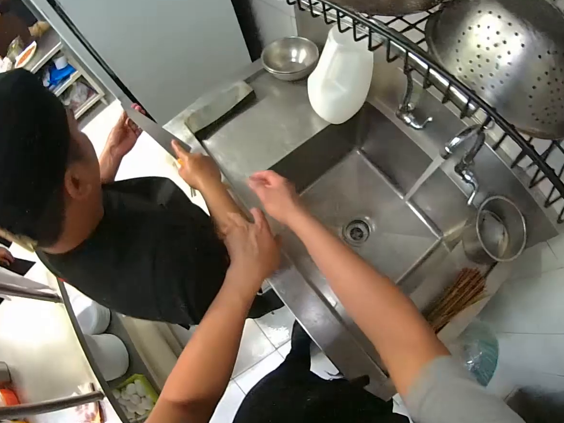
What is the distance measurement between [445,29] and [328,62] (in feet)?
1.221

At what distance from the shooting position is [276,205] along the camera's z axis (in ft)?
1.687

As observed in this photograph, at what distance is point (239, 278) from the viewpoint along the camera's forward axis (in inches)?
16.85

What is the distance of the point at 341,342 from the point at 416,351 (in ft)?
1.132

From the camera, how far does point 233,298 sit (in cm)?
40.9

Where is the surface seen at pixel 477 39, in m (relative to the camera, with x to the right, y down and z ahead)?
(0.198, -0.167, 0.208)

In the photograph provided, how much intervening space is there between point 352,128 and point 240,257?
718mm

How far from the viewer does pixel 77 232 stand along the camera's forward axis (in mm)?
322

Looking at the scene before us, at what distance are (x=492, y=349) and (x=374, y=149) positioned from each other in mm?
823

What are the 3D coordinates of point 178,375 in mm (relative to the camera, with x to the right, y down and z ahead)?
(-141, 230, 348)

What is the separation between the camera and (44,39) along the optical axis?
1.333 meters

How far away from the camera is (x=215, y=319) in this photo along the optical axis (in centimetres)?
39.3

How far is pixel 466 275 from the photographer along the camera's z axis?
58.4 centimetres

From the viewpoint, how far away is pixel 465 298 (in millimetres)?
555

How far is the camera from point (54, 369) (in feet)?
1.959

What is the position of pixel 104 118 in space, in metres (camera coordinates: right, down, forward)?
(-1.228, -0.634, 1.703)
